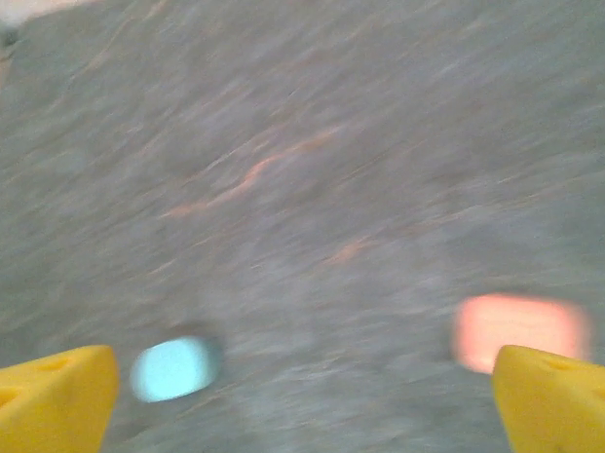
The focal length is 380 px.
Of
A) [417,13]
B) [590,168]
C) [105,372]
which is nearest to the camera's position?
[105,372]

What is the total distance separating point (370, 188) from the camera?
293mm

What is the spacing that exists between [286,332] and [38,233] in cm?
31.9

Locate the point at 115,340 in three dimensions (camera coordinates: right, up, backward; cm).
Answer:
(-16.7, -10.2, -33.9)

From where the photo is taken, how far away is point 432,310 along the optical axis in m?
0.253

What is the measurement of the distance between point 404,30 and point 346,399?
299 mm

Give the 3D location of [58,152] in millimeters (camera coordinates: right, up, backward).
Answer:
(-289, 88, -448)

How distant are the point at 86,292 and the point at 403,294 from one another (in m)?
0.299

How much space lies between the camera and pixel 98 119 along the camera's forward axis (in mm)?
439

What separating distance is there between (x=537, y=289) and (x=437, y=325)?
0.211 feet

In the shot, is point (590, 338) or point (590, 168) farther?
point (590, 168)

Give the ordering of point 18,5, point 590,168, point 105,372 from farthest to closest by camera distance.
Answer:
point 18,5 > point 590,168 > point 105,372

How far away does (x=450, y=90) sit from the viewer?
29.3cm

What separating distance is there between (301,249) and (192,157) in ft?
0.502

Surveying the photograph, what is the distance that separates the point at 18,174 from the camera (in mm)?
465

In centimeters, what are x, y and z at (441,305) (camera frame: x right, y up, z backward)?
(9.2, -5.2, -25.1)

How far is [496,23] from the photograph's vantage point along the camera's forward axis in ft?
0.969

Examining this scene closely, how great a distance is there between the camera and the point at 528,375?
8.0cm

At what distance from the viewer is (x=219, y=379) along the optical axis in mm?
293

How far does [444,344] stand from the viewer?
0.244 meters

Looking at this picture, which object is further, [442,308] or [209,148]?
[209,148]

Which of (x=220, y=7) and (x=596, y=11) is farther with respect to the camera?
(x=220, y=7)

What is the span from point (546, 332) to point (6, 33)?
82.5 cm
